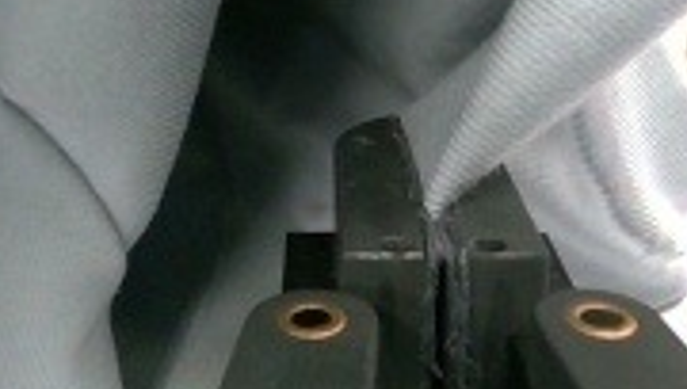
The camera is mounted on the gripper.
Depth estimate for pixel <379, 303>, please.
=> ~8.3 cm.
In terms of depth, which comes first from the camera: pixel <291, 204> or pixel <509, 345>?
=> Pixel <509, 345>.
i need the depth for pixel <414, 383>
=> ~8.5 cm.
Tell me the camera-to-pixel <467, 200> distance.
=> ~9.4 cm.
